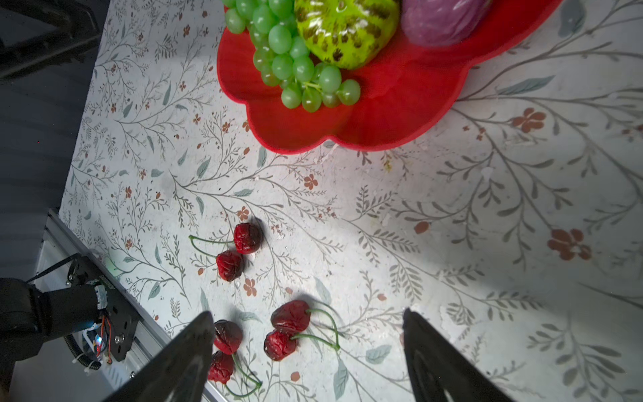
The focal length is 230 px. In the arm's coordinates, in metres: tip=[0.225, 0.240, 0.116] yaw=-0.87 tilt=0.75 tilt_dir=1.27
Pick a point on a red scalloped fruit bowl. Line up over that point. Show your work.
Red scalloped fruit bowl: pixel (412, 81)
Spot straight below the gripper: (365, 278)
Gap right in the picture ≈ 0.045 m
Gap up in the picture ≈ 0.143 m
Picture right, in the arm's axes = (cos(yaw), sin(yaw)) = (cos(-0.87), sin(-0.87)) = (0.645, -0.764)
Picture up, in the arm's axes = (-sin(yaw), cos(yaw)) = (0.764, 0.645)
Move = gap right × picture right + gap up × picture up = 0.045 × (0.645, -0.764) + 0.143 × (0.764, 0.645) = (0.138, 0.058) m
Target = tip + move = (0.225, 0.240) + (0.138, 0.058) = (0.363, 0.298) m
Length of the move = √(0.138² + 0.058²) = 0.150 m
Lined up to begin with (within 0.02 m)? 0.150 ≥ 0.02, so no
